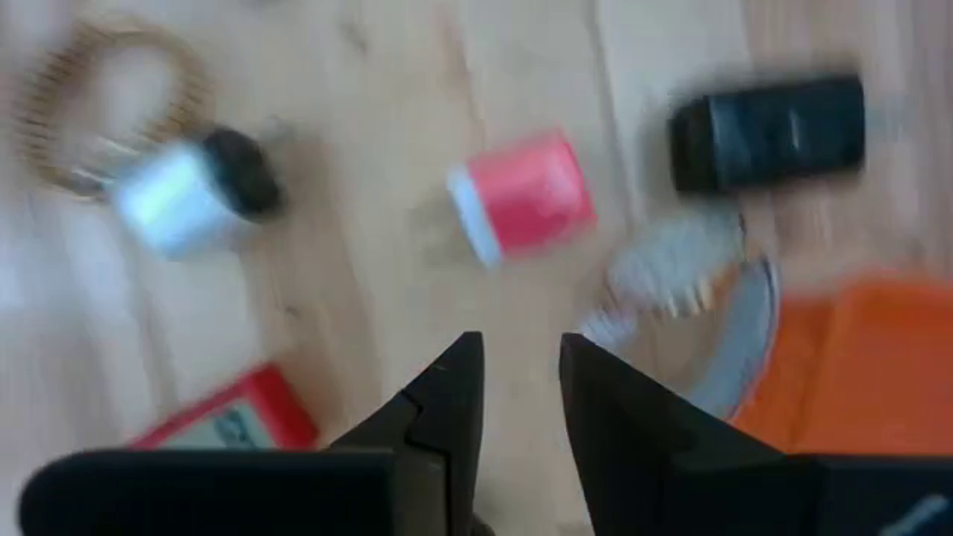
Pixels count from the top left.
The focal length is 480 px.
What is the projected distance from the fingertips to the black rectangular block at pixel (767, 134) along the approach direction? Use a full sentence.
In the pointing direction, the distance still to close between the jaws and the black rectangular block at pixel (767, 134) is 29 mm.
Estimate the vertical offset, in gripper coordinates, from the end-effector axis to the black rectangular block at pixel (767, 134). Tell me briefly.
Shift 45 mm up.
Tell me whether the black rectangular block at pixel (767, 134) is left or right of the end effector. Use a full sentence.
From the hand's current position, the black rectangular block at pixel (767, 134) is to the right.
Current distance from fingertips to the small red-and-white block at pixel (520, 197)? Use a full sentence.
The separation between the fingertips and the small red-and-white block at pixel (520, 197) measures 43 mm.
